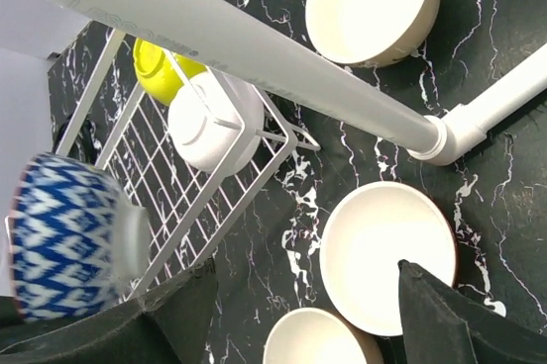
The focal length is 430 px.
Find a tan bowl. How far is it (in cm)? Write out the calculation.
Position in the image: (371, 17)
Endpoints: (306, 23), (432, 23)
Size in pixels = 432 - 306 = 126 px
Physical size ≈ 10.7 cm
Depth = focal length · physical size / size in pixels = 430 · 10.7 / 126 = 36.5 cm
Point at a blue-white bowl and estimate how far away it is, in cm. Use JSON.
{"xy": [76, 223], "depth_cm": 23.6}
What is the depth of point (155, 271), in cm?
43.4
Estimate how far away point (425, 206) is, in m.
0.31
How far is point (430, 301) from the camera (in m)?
0.11
